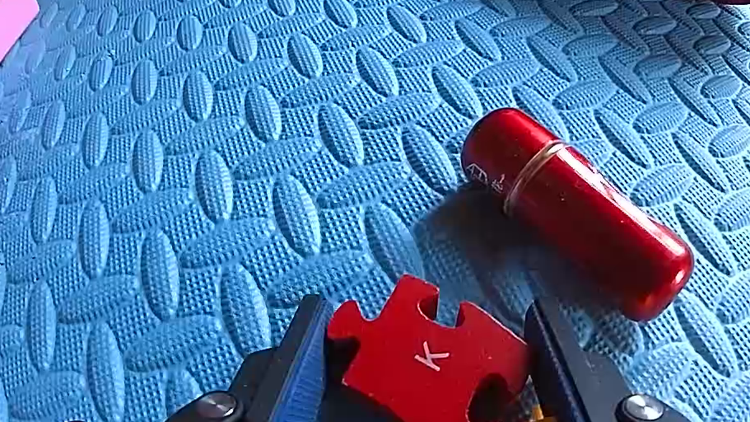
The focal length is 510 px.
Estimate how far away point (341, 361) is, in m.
0.113
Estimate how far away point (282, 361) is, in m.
0.090
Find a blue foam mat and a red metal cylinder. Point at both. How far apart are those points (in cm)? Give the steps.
Blue foam mat: at (192, 136), depth ≈ 16.8 cm
Red metal cylinder: at (575, 209), depth ≈ 12.4 cm
Gap across the image ≈ 12.4 cm
Depth gap = 16.8 − 12.4 = 4.4 cm
Total distance = √(gap across the image² + depth gap²) = √(12.4² + 4.4²) = 13.2 cm
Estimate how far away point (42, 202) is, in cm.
14.5
